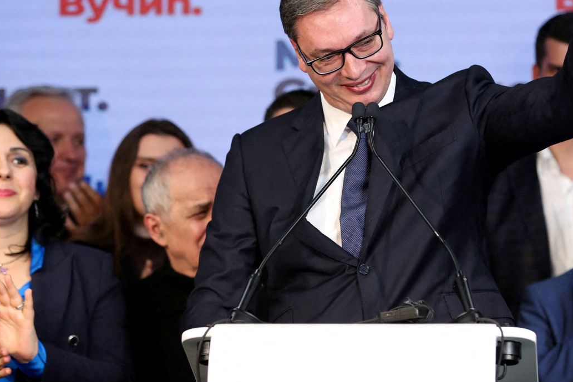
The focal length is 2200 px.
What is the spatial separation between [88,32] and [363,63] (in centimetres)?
454

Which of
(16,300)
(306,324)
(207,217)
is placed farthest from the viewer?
(207,217)

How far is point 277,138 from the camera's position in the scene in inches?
200

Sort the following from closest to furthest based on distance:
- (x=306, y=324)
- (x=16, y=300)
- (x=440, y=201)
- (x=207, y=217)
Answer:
(x=306, y=324), (x=440, y=201), (x=16, y=300), (x=207, y=217)

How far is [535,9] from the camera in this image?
884cm

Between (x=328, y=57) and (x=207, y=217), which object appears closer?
(x=328, y=57)

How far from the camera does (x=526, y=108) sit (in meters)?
4.41

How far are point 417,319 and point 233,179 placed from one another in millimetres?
1374

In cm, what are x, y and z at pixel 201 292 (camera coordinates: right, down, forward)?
(-18, 22, 465)

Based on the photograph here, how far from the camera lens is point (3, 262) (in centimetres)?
676

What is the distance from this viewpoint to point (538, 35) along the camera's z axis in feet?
28.5

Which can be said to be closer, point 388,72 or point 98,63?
point 388,72

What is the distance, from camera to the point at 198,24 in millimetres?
9131

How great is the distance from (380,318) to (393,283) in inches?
26.8

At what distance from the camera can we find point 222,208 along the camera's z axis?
194 inches

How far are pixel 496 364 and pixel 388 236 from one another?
1014 mm

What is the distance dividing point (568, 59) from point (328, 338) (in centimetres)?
93

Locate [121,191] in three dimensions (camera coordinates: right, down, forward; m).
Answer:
(-0.66, 0.00, 8.74)

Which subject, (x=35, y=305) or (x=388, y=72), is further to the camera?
(x=35, y=305)

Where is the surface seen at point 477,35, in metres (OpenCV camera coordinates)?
(0.78, -0.63, 8.89)

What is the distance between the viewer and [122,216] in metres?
8.71

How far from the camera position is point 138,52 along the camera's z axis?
9.14 metres

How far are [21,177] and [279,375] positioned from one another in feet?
11.4
